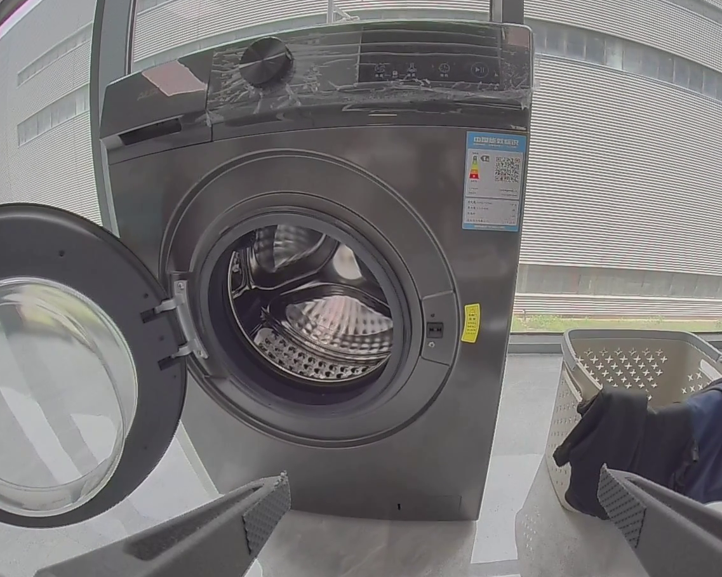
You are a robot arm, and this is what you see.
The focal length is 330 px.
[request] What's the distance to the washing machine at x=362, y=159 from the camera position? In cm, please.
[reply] ~36cm.
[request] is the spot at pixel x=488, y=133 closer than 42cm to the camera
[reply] Yes.
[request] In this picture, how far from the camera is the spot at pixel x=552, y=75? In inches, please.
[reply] ~35in.
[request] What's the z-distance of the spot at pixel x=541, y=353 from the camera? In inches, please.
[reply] ~45in.
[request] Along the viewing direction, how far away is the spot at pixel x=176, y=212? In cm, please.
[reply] ~45cm.
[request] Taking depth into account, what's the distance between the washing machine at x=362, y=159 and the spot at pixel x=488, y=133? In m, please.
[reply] ~0.14m.
